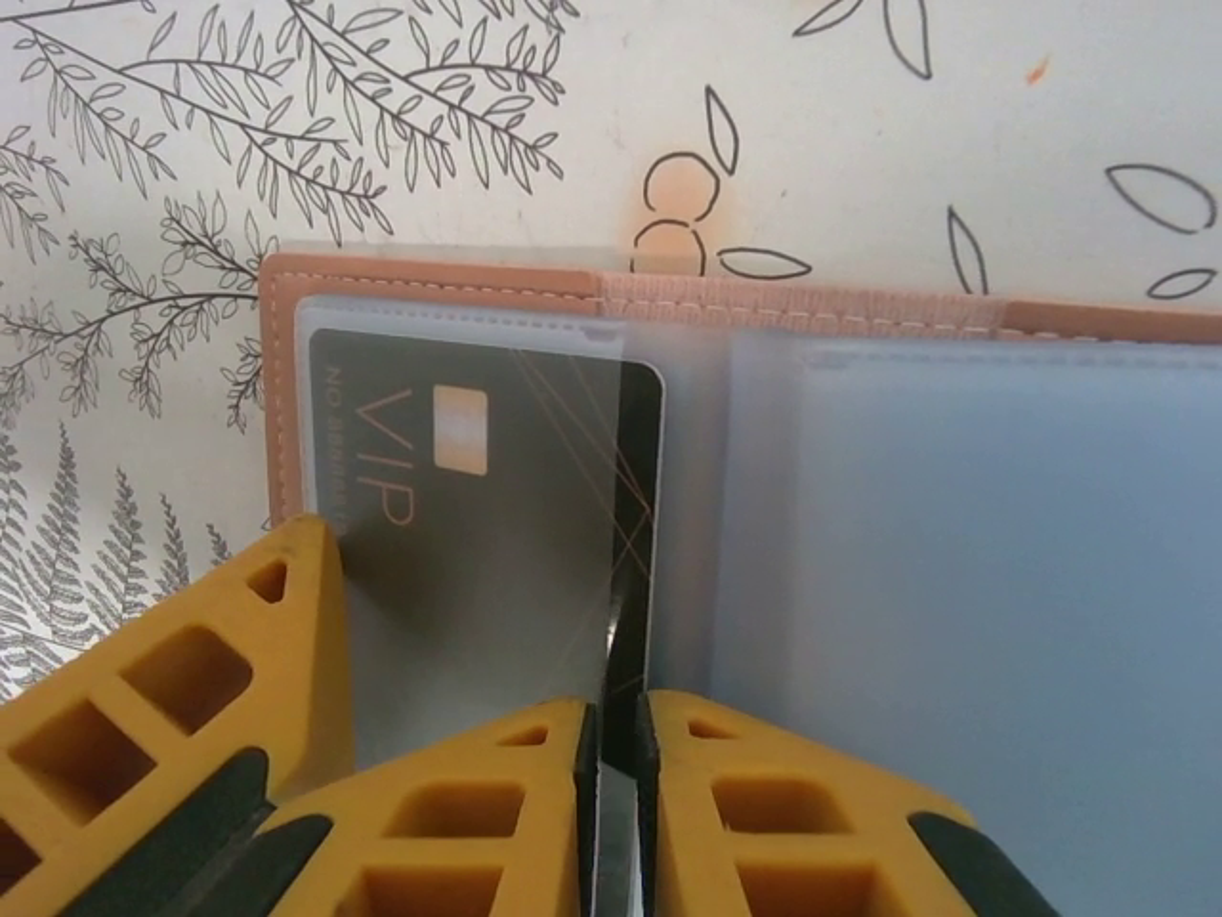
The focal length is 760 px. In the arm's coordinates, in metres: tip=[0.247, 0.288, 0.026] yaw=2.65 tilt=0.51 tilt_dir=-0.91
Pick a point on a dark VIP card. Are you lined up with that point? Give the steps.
Dark VIP card: pixel (485, 476)
Going straight down, the gripper lands at: (630, 716)
Offset right in the picture ≈ -0.020 m
Offset up in the picture ≈ 0.030 m
Picture right, in the arm's axes = (cos(yaw), sin(yaw)) = (cos(2.65), sin(2.65)) = (-0.882, 0.472)
Picture up, in the arm's axes = (-sin(yaw), cos(yaw)) = (-0.472, -0.882)
Move = offset right * picture right + offset up * picture up = -0.020 * (-0.882, 0.472) + 0.030 * (-0.472, -0.882) = (0.003, -0.036) m
Target = tip + move = (0.247, 0.288) + (0.003, -0.036) = (0.250, 0.252) m
Length of the move = sqrt(0.003^2 + (-0.036)^2) = 0.036 m
Lined up (within 0.02 m)? 0.036 >= 0.02, so no
